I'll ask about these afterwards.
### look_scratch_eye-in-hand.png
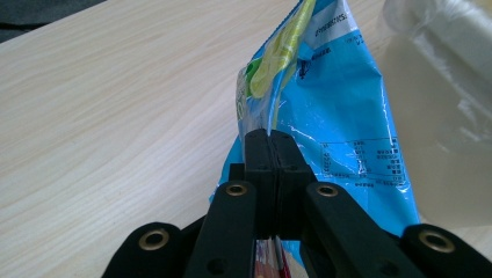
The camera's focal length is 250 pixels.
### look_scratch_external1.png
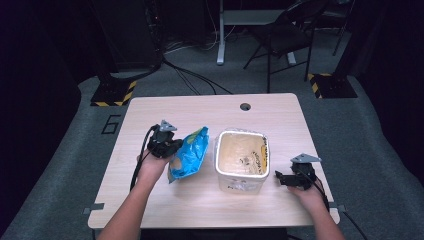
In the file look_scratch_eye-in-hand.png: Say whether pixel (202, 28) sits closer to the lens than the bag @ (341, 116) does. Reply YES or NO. NO
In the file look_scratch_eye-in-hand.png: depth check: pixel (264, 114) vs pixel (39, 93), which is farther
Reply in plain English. I'd go with pixel (39, 93).
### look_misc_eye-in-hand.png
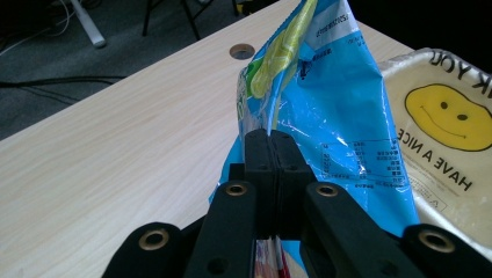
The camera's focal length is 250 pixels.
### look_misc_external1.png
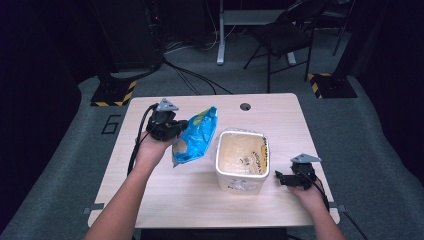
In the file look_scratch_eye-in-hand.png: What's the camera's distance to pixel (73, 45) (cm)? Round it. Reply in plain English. Somewhere near 33 cm.
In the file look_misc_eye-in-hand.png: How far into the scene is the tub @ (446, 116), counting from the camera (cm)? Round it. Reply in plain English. Roughly 27 cm from the viewpoint.
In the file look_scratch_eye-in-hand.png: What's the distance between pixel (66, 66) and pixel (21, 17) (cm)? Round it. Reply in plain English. Somewhere around 152 cm.
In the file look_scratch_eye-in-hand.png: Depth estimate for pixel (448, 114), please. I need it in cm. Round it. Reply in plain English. I'd say 15 cm.
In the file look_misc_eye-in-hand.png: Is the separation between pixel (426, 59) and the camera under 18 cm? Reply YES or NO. NO
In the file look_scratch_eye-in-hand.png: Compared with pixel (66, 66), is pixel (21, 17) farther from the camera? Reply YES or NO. YES
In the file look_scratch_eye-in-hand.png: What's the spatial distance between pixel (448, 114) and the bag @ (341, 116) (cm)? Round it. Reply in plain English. It comes to 7 cm.
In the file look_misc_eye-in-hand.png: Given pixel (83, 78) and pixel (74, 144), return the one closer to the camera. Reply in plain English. Pixel (74, 144).
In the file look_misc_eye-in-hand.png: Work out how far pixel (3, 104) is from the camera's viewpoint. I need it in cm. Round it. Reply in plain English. Its depth is about 130 cm.
